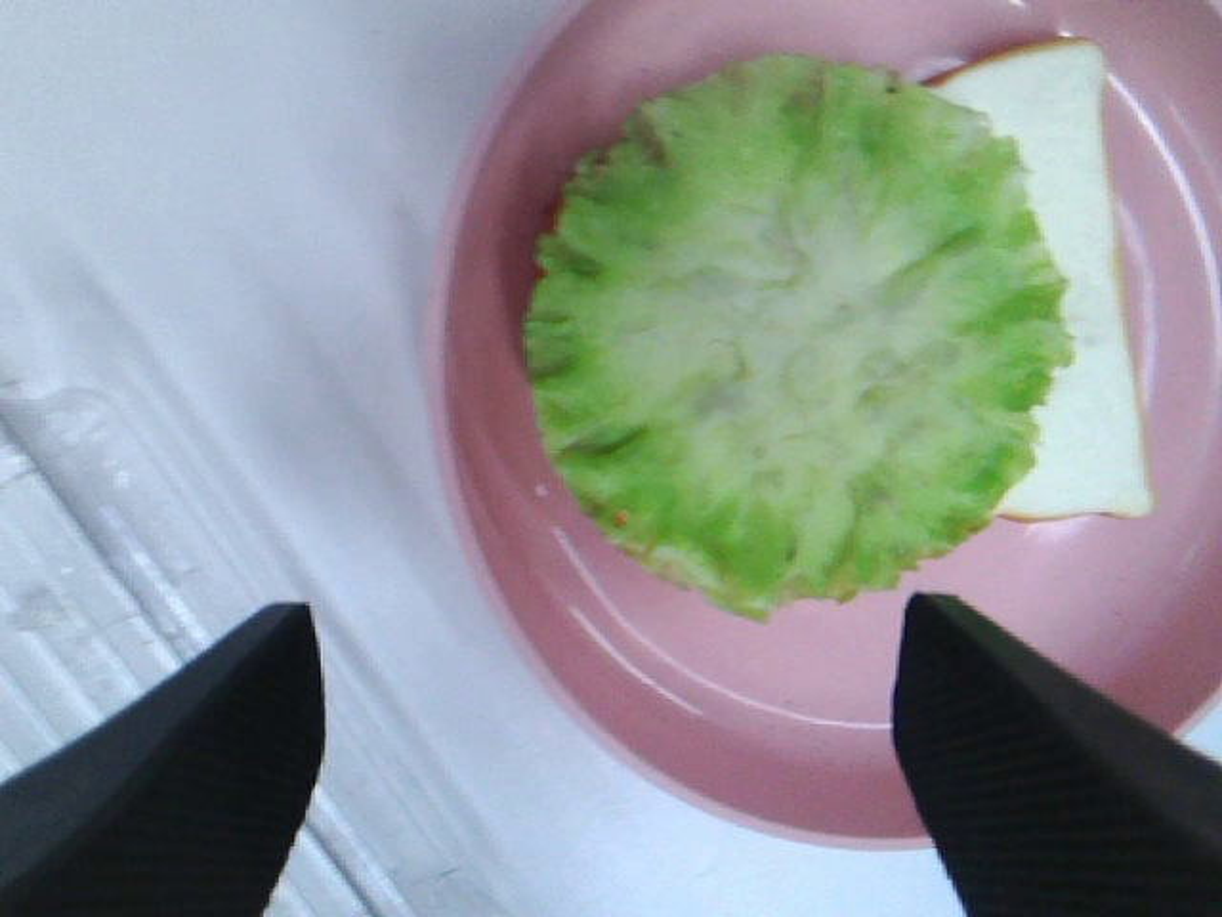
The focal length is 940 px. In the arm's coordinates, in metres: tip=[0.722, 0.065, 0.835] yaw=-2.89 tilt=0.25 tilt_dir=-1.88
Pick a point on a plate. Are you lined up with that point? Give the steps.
Plate: at (760, 721)
Going straight down, the gripper lands at: (543, 497)
Offset right in the picture ≈ 0.054 m
Offset up in the picture ≈ -0.057 m
Picture right, in the arm's axes = (cos(yaw), sin(yaw)) = (cos(-2.89), sin(-2.89)) = (-0.969, -0.249)
Picture up, in the arm's axes = (-sin(yaw), cos(yaw)) = (0.249, -0.969)
Move = offset right · picture right + offset up · picture up = 0.054 · (-0.969, -0.249) + (-0.057) · (0.249, -0.969) = (-0.067, 0.042) m
Target = tip + move = (0.722, 0.065) + (-0.067, 0.042) = (0.655, 0.107) m
Distance to move = √((-0.067)² + 0.042²) = 0.079 m
Lined up (within 0.02 m)? 0.079 ≥ 0.02, so no
